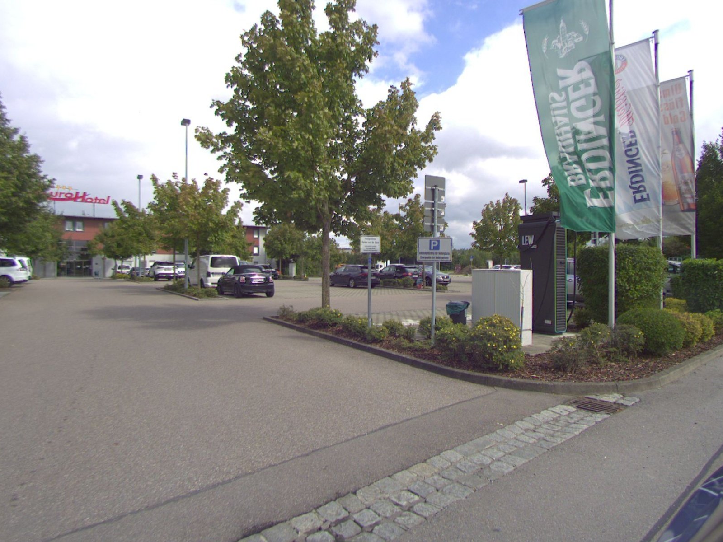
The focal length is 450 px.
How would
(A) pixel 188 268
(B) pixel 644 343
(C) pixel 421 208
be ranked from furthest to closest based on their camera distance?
(C) pixel 421 208, (A) pixel 188 268, (B) pixel 644 343

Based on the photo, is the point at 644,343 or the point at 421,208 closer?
the point at 644,343

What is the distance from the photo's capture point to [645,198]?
34.1ft

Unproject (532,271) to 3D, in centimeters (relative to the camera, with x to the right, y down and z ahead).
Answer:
(297, 0, 787)

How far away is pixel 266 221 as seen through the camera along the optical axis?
11358mm

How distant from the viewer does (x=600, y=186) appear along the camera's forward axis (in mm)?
8291

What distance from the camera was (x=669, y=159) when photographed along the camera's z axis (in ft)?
40.5

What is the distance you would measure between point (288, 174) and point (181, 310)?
6.92 m

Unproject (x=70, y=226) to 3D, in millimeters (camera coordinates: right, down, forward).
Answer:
(-41932, -6202, 63620)

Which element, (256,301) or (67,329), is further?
(256,301)

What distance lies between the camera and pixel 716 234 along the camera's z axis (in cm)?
1390

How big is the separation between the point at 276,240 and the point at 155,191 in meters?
20.7

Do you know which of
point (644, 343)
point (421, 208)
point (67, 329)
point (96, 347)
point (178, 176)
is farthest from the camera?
point (421, 208)

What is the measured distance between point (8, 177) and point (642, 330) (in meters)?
20.8

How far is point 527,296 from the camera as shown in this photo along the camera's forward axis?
25.6 ft

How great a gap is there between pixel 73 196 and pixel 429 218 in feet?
194

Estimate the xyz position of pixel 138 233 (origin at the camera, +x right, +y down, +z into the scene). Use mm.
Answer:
(-16947, -2724, 33699)

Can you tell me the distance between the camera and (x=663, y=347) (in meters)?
6.98

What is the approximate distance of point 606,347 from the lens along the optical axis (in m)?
7.56

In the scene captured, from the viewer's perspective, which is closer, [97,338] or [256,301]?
[97,338]

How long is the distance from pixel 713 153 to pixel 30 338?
19105 mm

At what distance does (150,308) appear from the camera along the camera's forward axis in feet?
45.6

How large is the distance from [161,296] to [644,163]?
57.7ft
